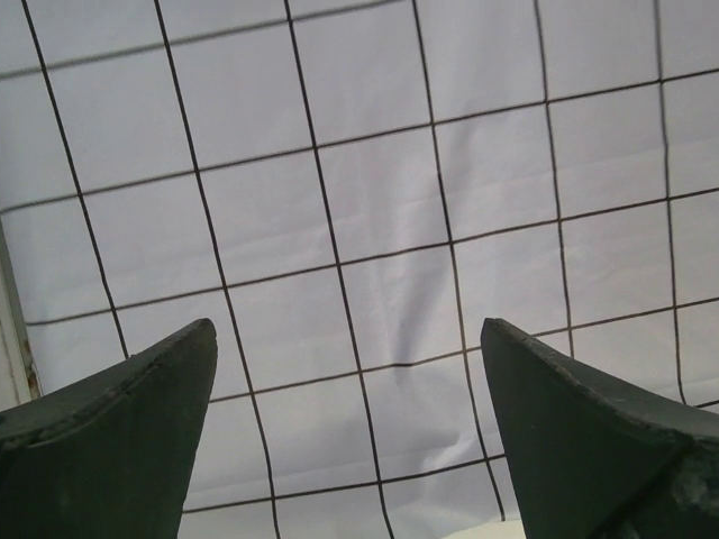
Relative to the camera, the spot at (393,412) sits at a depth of 368 millimeters.
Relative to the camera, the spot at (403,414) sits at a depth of 369 millimeters.
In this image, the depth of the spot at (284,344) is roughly 354 millimeters.
